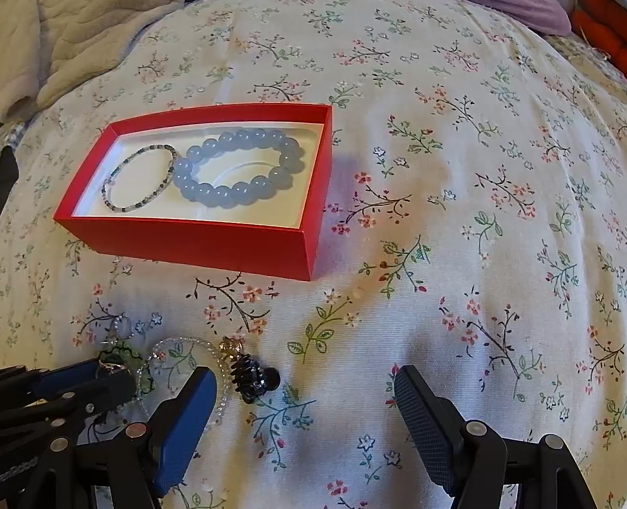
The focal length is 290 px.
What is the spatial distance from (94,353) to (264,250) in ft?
0.496

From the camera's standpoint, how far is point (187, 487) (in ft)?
0.399

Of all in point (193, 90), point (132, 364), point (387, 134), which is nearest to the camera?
point (132, 364)

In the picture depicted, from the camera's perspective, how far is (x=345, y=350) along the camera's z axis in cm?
15.3

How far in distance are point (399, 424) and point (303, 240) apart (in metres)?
0.109

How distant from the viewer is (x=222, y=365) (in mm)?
157

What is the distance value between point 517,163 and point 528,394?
182mm

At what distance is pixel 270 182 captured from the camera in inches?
6.25

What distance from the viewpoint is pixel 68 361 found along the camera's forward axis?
157mm

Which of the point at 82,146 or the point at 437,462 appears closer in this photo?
the point at 437,462

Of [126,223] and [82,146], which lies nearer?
[126,223]

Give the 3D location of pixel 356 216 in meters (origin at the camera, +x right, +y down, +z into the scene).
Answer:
(0.028, -0.026, 0.193)

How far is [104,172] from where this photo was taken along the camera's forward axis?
0.590ft

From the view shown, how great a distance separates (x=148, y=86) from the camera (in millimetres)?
293

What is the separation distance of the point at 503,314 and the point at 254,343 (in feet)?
0.503

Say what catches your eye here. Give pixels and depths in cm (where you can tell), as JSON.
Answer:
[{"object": "clear bead bracelet", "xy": [183, 354]}, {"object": "black hair clip", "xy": [254, 379], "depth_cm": 14.1}, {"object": "pale blue bead bracelet", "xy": [240, 167]}, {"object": "beige quilted blanket", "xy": [81, 20]}, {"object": "thin beaded bracelet", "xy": [140, 179]}, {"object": "red box", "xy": [190, 239], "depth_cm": 14.5}]

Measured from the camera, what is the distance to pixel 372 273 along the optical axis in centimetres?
17.0

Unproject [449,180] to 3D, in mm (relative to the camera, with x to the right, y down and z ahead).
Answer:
(97, -55, 192)
